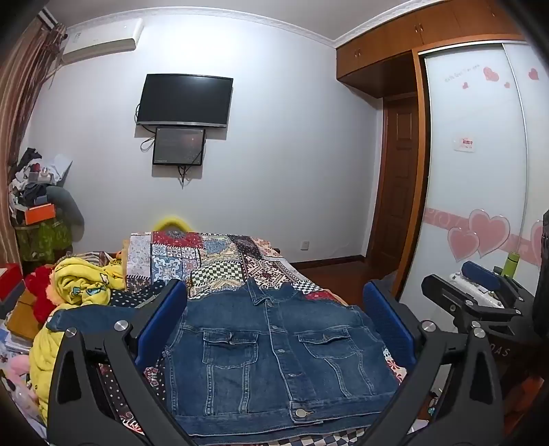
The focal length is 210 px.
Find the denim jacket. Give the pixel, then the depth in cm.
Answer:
(274, 363), 33.5 cm

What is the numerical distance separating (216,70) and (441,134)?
5.579 feet

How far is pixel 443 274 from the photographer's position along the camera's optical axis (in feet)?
3.05

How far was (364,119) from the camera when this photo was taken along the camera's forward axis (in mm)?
2018

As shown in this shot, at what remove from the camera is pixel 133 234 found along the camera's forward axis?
0.80 m

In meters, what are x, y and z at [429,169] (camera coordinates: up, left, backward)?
(0.330, -0.966, -1.032)

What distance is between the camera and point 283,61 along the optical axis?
4.992ft

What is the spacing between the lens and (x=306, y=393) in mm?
239

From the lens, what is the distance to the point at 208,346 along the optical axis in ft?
1.27

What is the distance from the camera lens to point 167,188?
1.46m

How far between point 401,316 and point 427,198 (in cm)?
135.1

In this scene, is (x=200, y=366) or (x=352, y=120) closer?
(x=200, y=366)

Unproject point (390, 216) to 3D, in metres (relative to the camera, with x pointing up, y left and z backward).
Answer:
(0.063, -1.251, -2.051)

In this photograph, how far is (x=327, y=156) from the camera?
1.94 m

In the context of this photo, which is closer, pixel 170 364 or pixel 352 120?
pixel 170 364

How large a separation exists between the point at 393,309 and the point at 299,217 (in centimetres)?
191.4

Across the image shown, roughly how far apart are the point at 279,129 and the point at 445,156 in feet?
4.31

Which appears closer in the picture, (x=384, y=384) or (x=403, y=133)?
(x=384, y=384)

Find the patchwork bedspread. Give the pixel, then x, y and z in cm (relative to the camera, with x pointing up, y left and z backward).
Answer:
(219, 260), at (-15.0, 21.5, -79.3)
